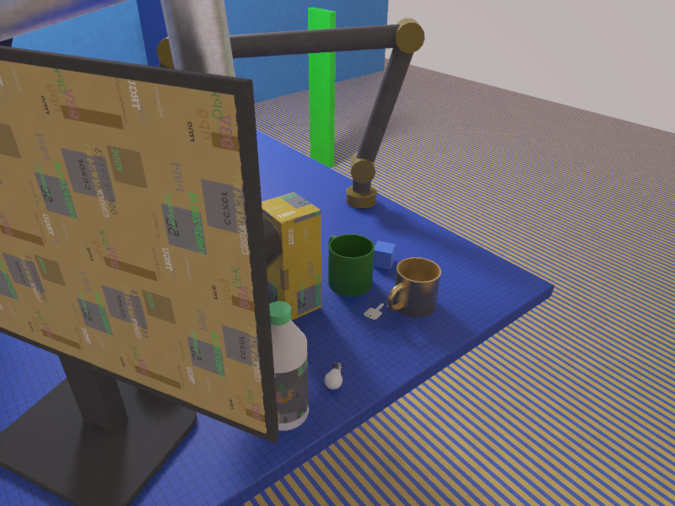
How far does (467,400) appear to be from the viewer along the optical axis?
1797 mm

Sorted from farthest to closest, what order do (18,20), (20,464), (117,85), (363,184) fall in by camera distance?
1. (363,184)
2. (18,20)
3. (20,464)
4. (117,85)

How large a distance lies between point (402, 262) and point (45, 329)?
554 mm

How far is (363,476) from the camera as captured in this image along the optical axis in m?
1.538

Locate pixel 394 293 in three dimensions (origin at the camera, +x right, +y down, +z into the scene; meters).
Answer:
(0.095, 0.067, 0.834)

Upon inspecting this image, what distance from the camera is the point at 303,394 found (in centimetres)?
65.7

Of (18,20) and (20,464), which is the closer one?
(20,464)

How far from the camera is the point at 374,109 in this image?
110.5cm

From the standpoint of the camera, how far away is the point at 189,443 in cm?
65.5

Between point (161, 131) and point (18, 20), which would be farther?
point (18, 20)

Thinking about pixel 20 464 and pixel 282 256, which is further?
pixel 282 256

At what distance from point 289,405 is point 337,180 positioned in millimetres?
807

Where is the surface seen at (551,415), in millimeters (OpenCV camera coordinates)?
(746, 566, 1746)

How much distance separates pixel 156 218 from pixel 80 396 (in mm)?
372

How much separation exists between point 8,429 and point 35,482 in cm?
10.2

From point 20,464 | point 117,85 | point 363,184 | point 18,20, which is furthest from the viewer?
point 363,184

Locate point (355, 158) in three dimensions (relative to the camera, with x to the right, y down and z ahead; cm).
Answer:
(4.2, -22.0, 117.0)

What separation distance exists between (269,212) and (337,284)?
0.212 meters

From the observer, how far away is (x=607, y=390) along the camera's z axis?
6.048 feet

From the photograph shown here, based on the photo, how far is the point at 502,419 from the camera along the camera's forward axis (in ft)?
5.667

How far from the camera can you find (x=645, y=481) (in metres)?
1.539

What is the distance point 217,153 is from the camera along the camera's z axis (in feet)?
1.111

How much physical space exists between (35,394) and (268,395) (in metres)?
0.461
